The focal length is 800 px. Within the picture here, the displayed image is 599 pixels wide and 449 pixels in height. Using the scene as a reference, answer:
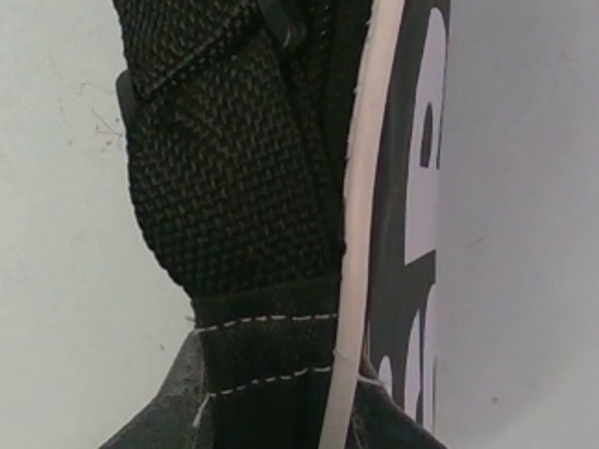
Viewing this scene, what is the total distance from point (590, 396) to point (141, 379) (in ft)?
0.666

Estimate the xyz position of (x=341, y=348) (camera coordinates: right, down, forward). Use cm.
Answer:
(0.5, 1.4, 9.0)

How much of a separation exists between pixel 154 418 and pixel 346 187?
39mm

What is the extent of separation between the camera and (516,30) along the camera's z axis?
337 millimetres

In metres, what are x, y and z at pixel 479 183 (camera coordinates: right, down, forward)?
(0.075, -0.017, 0.334)

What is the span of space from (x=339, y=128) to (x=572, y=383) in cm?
29.9

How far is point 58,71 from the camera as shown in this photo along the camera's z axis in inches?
10.80

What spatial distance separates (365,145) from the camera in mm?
91

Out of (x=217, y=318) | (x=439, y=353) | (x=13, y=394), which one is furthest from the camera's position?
(x=439, y=353)

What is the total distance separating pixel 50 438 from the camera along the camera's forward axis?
27.7 centimetres

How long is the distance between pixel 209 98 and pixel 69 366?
209 mm

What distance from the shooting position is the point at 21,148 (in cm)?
27.1

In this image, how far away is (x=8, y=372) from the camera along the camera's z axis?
0.271 metres

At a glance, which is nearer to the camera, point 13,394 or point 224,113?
point 224,113

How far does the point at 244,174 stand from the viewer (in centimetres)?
9.1

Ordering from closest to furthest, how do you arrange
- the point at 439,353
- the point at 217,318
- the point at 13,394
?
1. the point at 217,318
2. the point at 13,394
3. the point at 439,353

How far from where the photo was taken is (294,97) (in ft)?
0.304

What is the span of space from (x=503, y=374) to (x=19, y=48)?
23.2 cm

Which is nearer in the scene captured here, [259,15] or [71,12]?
[259,15]

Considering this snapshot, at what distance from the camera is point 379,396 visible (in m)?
0.108

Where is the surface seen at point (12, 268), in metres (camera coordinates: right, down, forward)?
(-0.099, 0.015, 0.271)

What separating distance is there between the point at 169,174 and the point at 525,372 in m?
0.286
